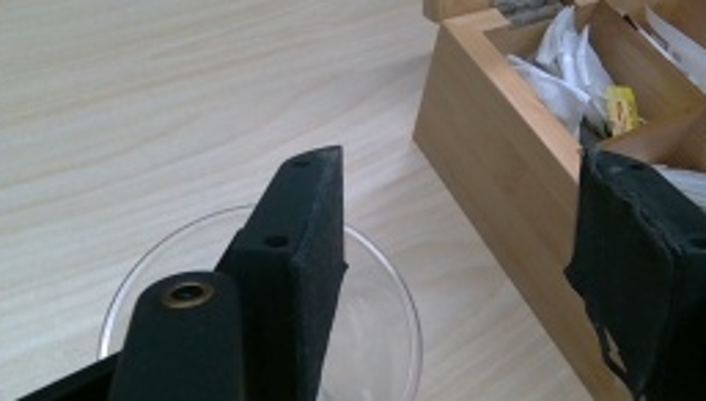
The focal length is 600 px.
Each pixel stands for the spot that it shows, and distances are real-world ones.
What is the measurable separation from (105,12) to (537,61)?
0.23 m

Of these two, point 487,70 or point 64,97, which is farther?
point 64,97

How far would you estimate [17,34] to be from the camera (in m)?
0.32

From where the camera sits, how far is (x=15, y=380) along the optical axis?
220 mm

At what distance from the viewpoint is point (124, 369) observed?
63 mm

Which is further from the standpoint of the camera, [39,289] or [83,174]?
[83,174]

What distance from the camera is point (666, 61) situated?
0.772 feet

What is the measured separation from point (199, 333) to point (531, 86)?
18.5cm

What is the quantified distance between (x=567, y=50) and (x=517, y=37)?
2.3cm

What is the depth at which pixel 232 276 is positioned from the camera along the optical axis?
0.255 ft

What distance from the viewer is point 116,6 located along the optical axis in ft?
1.10

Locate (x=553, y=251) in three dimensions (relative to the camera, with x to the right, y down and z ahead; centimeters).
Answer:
(7.6, 1.9, 22.0)

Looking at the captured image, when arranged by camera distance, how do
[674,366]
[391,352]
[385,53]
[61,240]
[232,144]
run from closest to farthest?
[674,366] → [391,352] → [61,240] → [232,144] → [385,53]

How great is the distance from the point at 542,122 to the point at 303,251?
153 millimetres

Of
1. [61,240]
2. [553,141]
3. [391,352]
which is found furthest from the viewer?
[61,240]

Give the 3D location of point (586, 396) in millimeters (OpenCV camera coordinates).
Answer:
(91, 76, 228)

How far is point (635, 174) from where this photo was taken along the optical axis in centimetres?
9.0

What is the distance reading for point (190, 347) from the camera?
65mm

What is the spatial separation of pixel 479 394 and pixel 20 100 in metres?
0.24

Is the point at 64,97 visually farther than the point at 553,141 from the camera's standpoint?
Yes

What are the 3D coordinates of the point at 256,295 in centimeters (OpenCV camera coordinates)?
(-1.2, 1.2, 7.8)

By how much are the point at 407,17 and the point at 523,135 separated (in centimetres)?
16.7

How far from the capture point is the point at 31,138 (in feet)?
0.92
